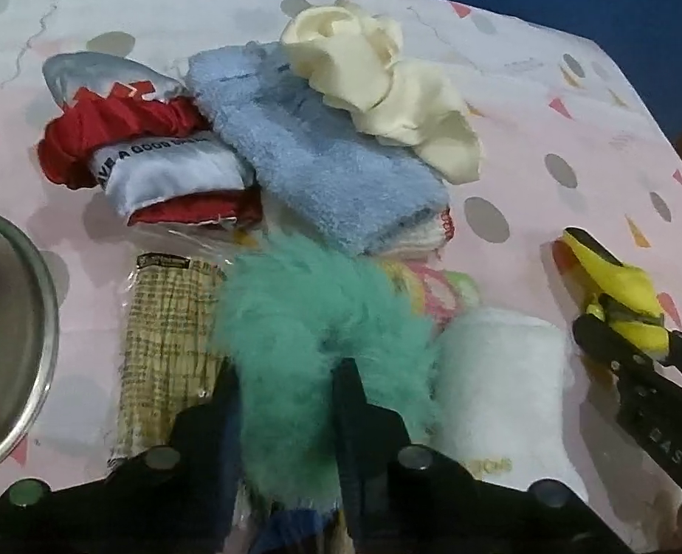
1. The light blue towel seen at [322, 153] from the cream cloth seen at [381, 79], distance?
1.4 inches.
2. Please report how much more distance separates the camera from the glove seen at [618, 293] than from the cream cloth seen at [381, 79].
2.4 inches.
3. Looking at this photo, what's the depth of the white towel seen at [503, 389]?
5.5 inches.
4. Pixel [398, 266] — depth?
6.8 inches.
